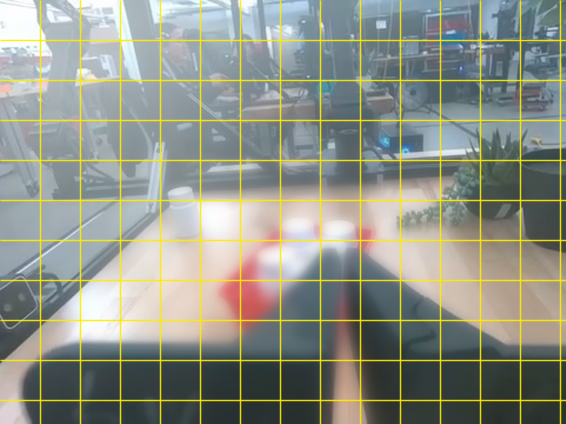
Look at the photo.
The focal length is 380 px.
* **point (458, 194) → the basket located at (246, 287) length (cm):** 34
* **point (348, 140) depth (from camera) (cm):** 73
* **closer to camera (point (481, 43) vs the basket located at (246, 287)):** basket located at (246, 287)
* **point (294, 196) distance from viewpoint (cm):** 71
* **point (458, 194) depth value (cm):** 53
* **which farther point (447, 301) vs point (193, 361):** point (447, 301)
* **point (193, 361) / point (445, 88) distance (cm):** 441
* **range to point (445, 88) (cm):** 389
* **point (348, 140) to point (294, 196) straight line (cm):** 15
